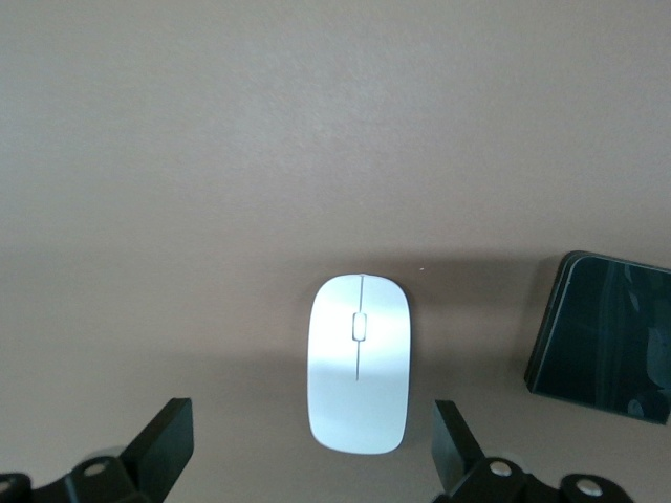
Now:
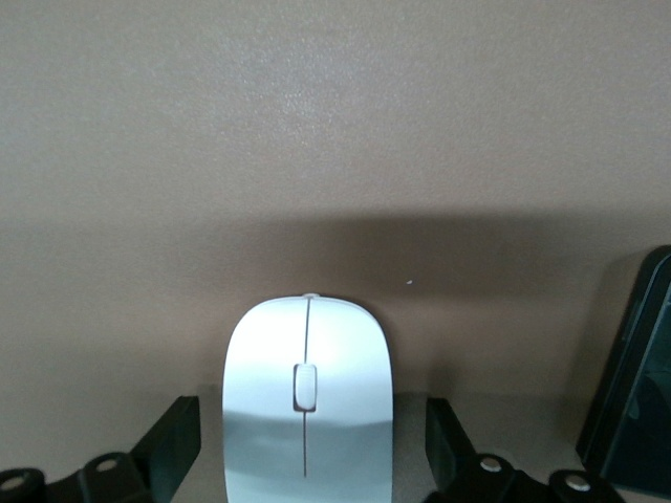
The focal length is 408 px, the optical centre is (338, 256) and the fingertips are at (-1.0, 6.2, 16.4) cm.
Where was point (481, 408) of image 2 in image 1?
[464, 366]
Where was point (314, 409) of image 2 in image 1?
[364, 339]
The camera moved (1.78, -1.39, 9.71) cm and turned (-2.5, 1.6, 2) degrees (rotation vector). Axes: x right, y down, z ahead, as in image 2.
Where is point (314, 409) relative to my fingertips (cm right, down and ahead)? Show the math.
In image 1: (364, 339)
Lens distortion: small
Without the rotation = (364, 339) rotated by (2.5, -1.6, -2) degrees = (355, 320)
Parallax in y = 320 - 409 = -89 px
Pixels from centre = 320 - 256 = 64 px
Depth = (focal length · move down - pixels from centre · move ahead) / parallax = (408 · (-1.39) - 64 · 9.71) / (-89) = (-567.12 - 621.44) / (-89) = -1188.56 / (-89) = 13.4 cm
Right of the camera = (x - centre x) · depth / focal length = (314 - 338) · 13.4 / 408 = -0.8 cm
Down from the camera = (y - centre y) · depth / focal length = (409 - 256) · 13.4 / 408 = 5.0 cm
Offset = (right, down, depth) - fingertips = (-0.8, 5.0, 13.4) - (-1.0, 6.2, 16.4) = (0.2, -1.2, -3.0) cm
Between the fingers? maybe
